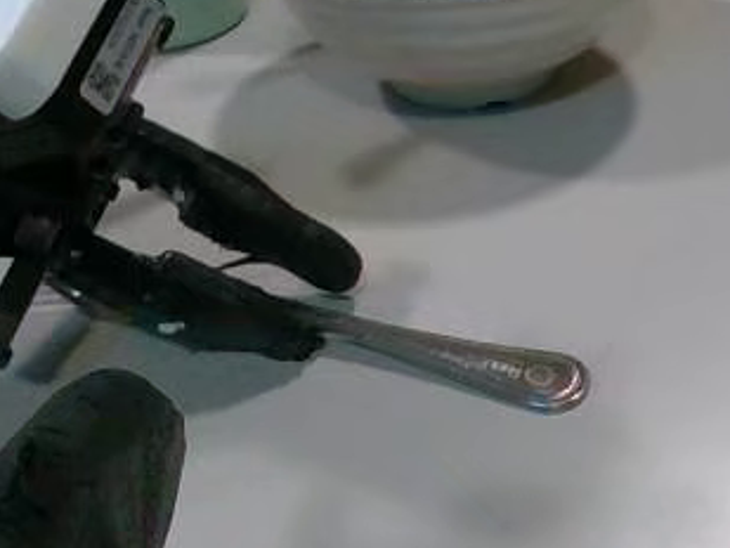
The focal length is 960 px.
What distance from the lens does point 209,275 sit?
265 millimetres

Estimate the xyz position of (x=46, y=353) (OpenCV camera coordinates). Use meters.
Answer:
(-0.095, 0.024, 0.291)

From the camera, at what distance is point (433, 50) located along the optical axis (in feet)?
1.065

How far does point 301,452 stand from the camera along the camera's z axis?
24.4 cm

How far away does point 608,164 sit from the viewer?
0.326 metres

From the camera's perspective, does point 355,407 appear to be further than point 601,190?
No

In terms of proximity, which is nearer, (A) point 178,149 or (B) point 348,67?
(A) point 178,149

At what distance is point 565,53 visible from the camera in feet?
1.108

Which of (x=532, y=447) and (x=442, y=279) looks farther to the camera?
(x=442, y=279)

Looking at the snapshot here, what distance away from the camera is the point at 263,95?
40.2cm

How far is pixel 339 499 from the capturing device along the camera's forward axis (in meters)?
0.232

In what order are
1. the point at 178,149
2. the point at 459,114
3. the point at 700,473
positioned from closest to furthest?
the point at 700,473 → the point at 178,149 → the point at 459,114

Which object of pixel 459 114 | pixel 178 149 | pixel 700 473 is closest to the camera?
pixel 700 473

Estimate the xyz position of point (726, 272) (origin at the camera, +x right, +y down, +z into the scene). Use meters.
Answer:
(0.105, 0.000, 0.273)

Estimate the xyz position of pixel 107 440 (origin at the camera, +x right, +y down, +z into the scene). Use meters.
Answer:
(-0.023, 0.015, 0.085)

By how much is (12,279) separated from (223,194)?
0.061 m

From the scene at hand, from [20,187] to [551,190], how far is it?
0.168 metres

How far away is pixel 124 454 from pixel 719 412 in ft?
0.605

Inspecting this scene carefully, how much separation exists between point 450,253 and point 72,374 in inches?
4.64

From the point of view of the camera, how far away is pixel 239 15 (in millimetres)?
460

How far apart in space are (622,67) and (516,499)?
0.700 feet

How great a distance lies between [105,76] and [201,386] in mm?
100

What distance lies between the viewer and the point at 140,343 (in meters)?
0.287
